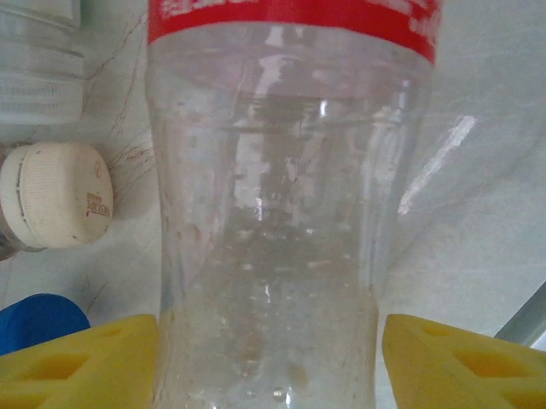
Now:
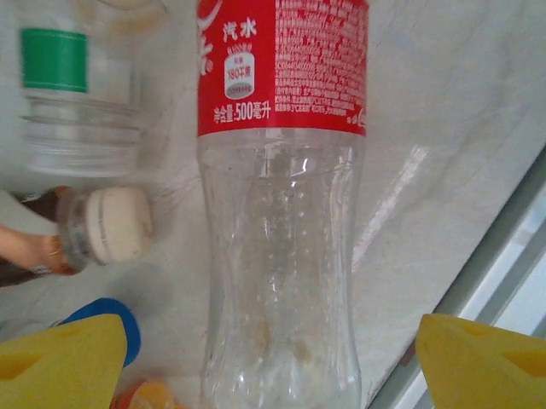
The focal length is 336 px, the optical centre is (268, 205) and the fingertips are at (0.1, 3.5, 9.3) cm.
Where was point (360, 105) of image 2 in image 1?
[434, 2]
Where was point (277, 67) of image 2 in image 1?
out of view
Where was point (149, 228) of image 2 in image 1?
[107, 202]
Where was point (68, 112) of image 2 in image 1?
out of view
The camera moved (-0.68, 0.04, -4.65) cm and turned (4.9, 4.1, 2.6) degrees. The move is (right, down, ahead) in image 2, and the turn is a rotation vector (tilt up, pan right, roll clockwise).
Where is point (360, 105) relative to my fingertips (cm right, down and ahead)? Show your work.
Match in image 1: (434, 2)
Lens distortion: small
Corrected for the turn = (434, 2) rotated by (-4.9, -4.1, -2.6) degrees = (390, 39)
Disparity in y = 39 - 105 = -66 px
Pixels from centre = 39 - 205 = -166 px
Depth = (focal length * move down - pixels from centre * move ahead) / disparity = (336 * 0.04 - (-166) * (-4.65)) / (-66) = (13.44 - 771.9) / (-66) = -758.46 / (-66) = 11.5 cm
Right of the camera = (x - centre x) * depth / focal length = (360 - 268) * 11.5 / 336 = 3.1 cm
Down from the camera = (y - centre y) * depth / focal length = (105 - 205) * 11.5 / 336 = -3.4 cm
From the fingertips = (right, down, depth) - fingertips = (3.1, -3.4, 11.5) - (0.1, 3.5, 9.3) = (3.0, -6.9, 2.2) cm
Would closing now pinch that exact spot? no
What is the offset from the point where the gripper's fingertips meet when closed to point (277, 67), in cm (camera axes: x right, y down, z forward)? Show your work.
Match in image 1: out of view, so can't triangulate
Estimated depth ≈ 9.6 cm
Right of the camera = (x - centre x) * depth / focal length = (277 - 268) * 9.6 / 336 = 0.3 cm
Down from the camera = (y - centre y) * depth / focal length = (67 - 205) * 9.6 / 336 = -3.9 cm
From the fingertips = (right, down, depth) - fingertips = (0.3, -3.9, 9.6) - (0.1, 3.5, 9.3) = (0.2, -7.4, 0.3) cm
Would closing now pinch that exact spot? no
